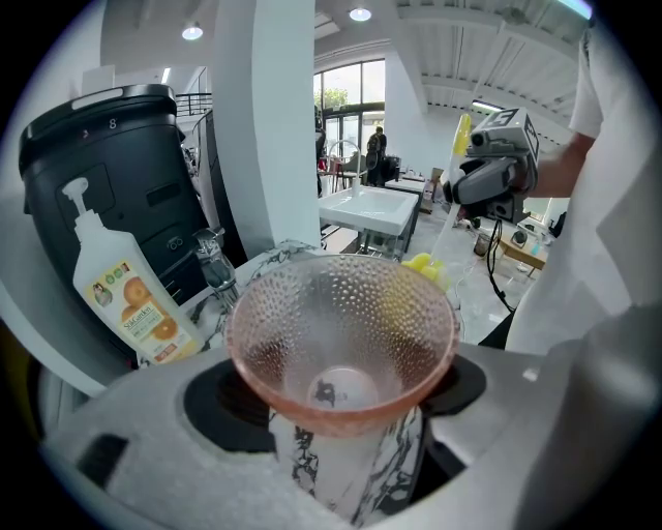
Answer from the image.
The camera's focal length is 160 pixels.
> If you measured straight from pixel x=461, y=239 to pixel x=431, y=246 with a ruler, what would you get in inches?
31.8 inches.
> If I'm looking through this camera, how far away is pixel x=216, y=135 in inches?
12.9 inches.
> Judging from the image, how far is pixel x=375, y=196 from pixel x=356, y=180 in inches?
7.1 inches.
